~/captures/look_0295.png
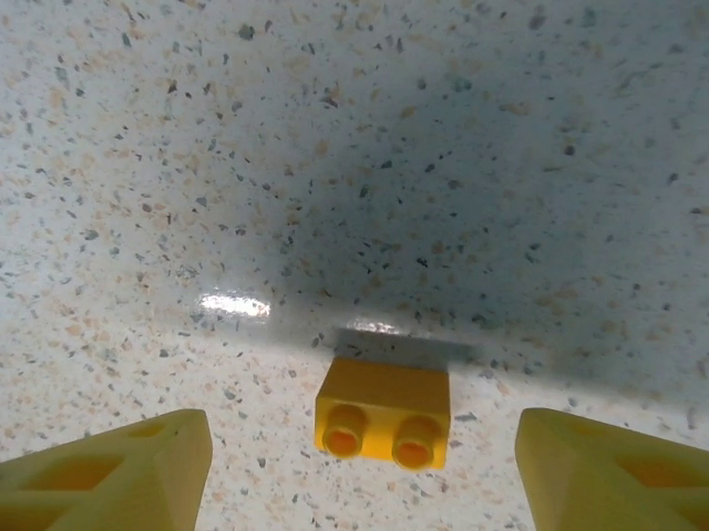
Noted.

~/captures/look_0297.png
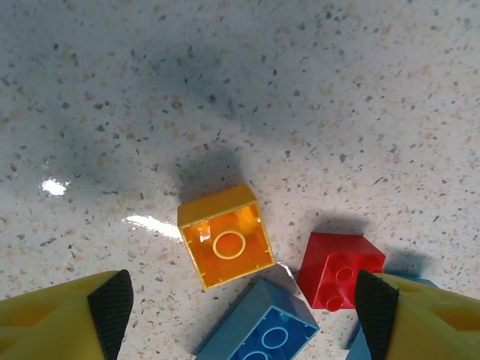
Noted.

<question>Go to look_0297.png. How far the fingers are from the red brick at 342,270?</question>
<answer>The Euclidean distance from the gripper fingertips to the red brick at 342,270 is 62 mm.</answer>
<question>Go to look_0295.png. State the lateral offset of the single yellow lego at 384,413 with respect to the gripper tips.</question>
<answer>Taken left-right from the claw, the single yellow lego at 384,413 is located 5 mm to the right.</answer>
